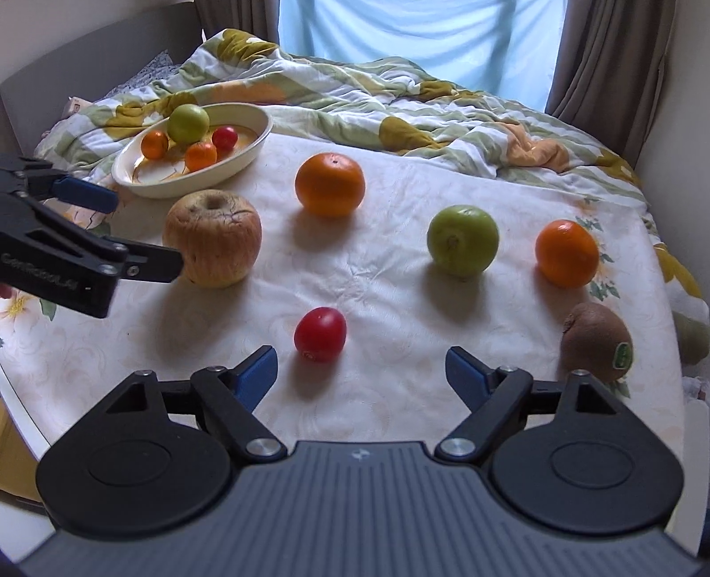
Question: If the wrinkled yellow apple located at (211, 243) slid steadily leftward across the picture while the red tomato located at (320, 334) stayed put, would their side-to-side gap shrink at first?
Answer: no

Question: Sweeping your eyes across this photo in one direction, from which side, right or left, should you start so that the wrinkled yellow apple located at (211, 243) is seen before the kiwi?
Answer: left

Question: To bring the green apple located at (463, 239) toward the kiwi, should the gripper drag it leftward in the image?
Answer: no

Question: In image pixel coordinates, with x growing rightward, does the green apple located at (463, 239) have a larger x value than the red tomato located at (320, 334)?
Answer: yes

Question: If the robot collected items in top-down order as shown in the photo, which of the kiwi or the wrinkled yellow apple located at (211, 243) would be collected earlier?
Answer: the wrinkled yellow apple

